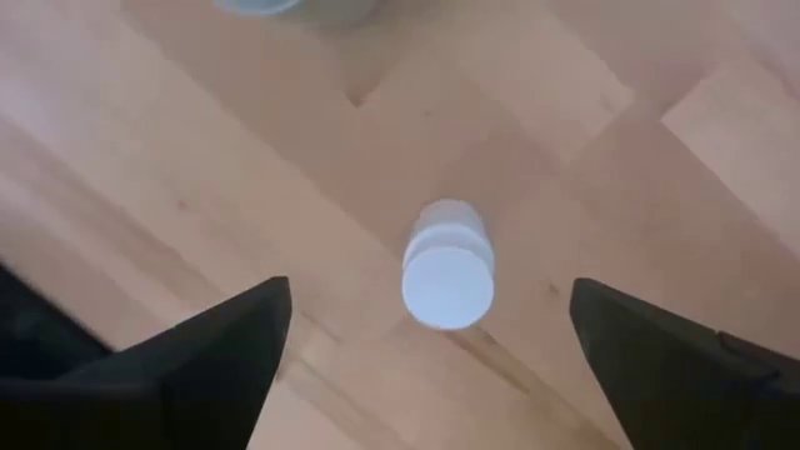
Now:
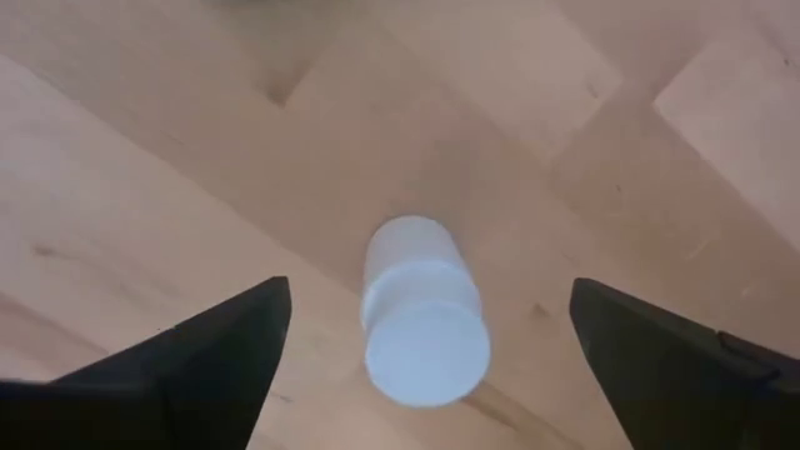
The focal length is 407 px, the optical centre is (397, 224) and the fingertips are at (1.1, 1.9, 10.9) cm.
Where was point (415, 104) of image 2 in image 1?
[461, 111]
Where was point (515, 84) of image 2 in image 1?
[542, 98]
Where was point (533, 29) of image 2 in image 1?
[558, 55]
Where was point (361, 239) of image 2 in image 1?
[409, 216]
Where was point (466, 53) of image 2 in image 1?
[504, 72]
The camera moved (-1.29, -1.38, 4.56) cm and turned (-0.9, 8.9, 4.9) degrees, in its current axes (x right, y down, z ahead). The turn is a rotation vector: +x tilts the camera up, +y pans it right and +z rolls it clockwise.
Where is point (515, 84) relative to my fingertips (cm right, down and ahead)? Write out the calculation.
Match in image 1: (542, 98)
Lens distortion: small
Without the rotation = (542, 98) rotated by (0.9, -8.9, -4.9) degrees = (464, 87)
Parallax in x = 464 − 515 = -51 px
Pixels from centre = 464 − 397 = 67 px
Depth = (focal length × move right − pixels from centre × move ahead) ÷ parallax = (407 × (-1.29) − 67 × 4.56) ÷ (-51) = (-525.03 − 305.52) ÷ (-51) = -830.55 ÷ (-51) = 16.3 cm
Right of the camera = (x − centre x) × depth ÷ focal length = (515 − 397) × 16.3 ÷ 407 = 4.7 cm
Down from the camera = (y − centre y) × depth ÷ focal length = (84 − 224) × 16.3 ÷ 407 = -5.6 cm
From the fingertips = (right, down, depth) − fingertips = (4.7, -5.6, 16.3) − (1.1, 1.9, 10.9) = (3.6, -7.5, 5.4) cm
Is that point where the fingertips would close? no
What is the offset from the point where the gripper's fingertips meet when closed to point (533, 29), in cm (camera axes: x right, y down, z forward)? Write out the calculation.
Match in image 1: (558, 55)
Lens distortion: small
Without the rotation = (558, 55) rotated by (0.9, -8.9, -4.9) degrees = (475, 45)
Parallax in x = 475 − 533 = -58 px
Pixels from centre = 475 − 397 = 78 px
Depth = (focal length × move right − pixels from centre × move ahead) ÷ parallax = (407 × (-1.29) − 78 × 4.56) ÷ (-58) = (-525.03 − 355.68) ÷ (-58) = -880.71 ÷ (-58) = 15.2 cm
Right of the camera = (x − centre x) × depth ÷ focal length = (533 − 397) × 15.2 ÷ 407 = 5.1 cm
Down from the camera = (y − centre y) × depth ÷ focal length = (29 − 224) × 15.2 ÷ 407 = -7.3 cm
From the fingertips = (right, down, depth) − fingertips = (5.1, -7.3, 15.2) − (1.1, 1.9, 10.9) = (4.0, -9.2, 4.3) cm
Is that point where the fingertips would close? no
